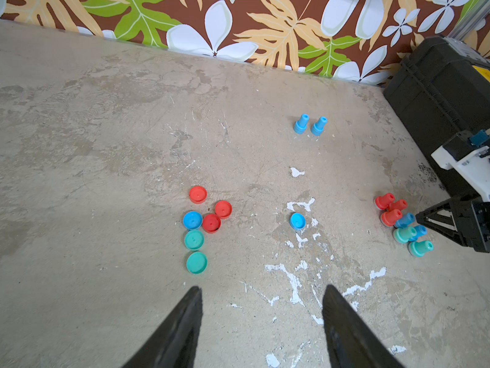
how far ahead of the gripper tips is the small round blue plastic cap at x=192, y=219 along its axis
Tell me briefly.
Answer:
17.9 centimeters along the approach axis.
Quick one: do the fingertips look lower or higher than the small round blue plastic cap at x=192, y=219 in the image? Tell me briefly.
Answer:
In the image, the fingertips appear lower than the small round blue plastic cap at x=192, y=219.
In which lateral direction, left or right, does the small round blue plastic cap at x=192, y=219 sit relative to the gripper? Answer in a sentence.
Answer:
It's left for the small round blue plastic cap at x=192, y=219.
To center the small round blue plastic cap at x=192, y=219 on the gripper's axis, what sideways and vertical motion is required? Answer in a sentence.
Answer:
The gripper should go 10.3 centimeters to the left and 9.2 centimeters down.
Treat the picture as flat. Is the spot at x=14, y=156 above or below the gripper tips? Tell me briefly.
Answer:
The spot at x=14, y=156 appears above the gripper tips in the picture.
